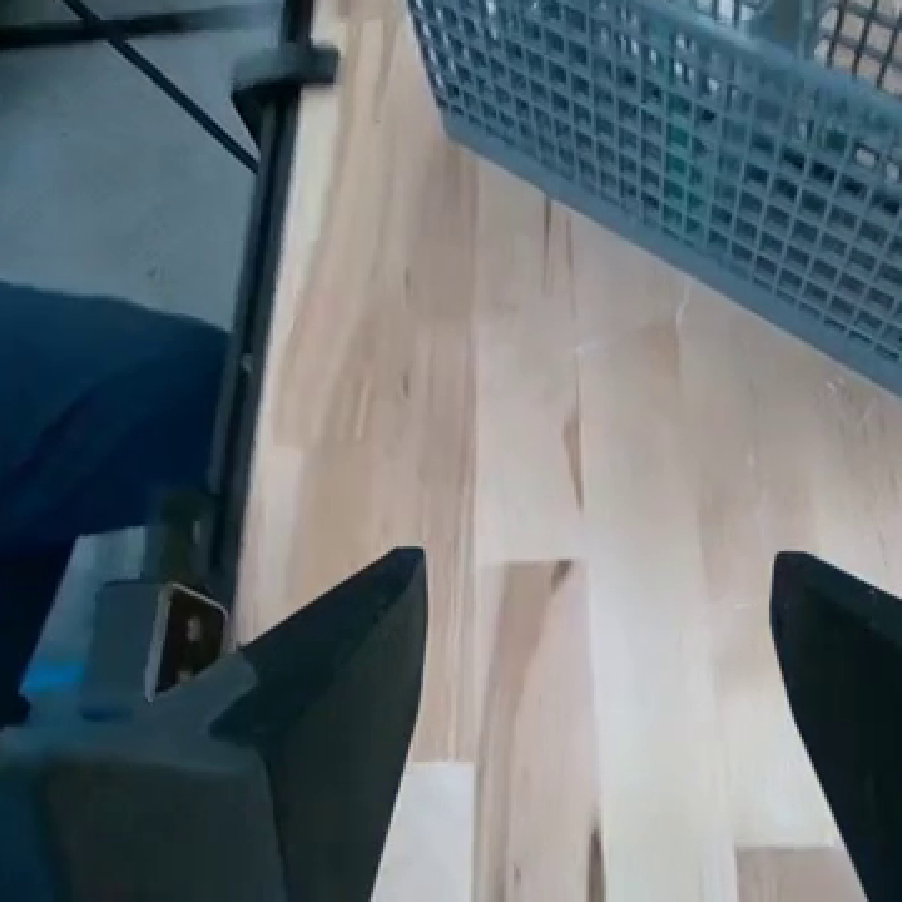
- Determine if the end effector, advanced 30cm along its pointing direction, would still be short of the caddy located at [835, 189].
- No.
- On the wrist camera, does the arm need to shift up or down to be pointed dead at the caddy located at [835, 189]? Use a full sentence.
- In this camera frame, the fingers aim at the caddy located at [835, 189] once they move up.
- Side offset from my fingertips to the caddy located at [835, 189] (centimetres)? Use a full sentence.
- The lateral offset of the caddy located at [835, 189] from the gripper fingertips is 8.9cm to the right.
